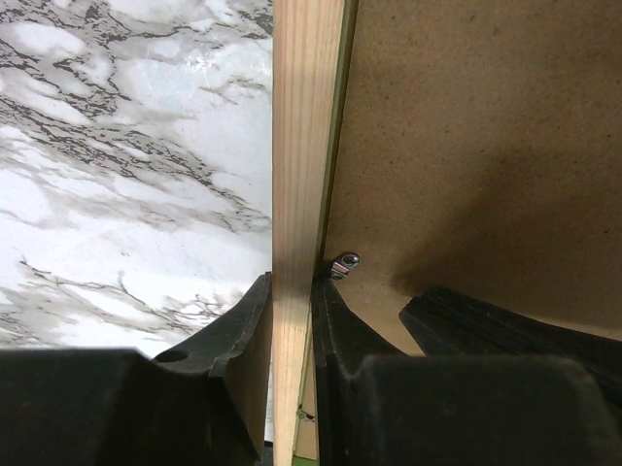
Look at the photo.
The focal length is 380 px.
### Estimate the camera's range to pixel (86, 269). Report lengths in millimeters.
About 192mm from the camera.

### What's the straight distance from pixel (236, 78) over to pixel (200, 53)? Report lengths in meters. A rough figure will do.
I'd say 0.01m.

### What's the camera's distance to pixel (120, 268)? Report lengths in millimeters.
I'd estimate 187mm.

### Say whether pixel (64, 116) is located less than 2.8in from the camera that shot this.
No.

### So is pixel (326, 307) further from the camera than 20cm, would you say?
No.

